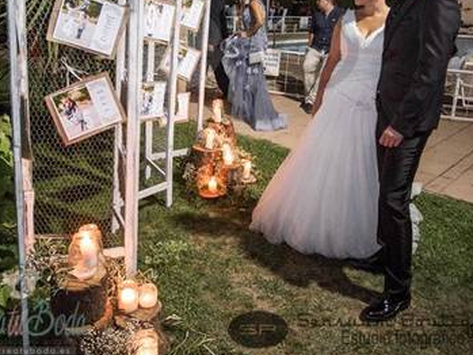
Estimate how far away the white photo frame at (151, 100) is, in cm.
449.6
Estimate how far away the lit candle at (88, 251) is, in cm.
287.5
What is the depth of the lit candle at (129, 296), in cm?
274.3
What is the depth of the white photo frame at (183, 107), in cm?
521.9
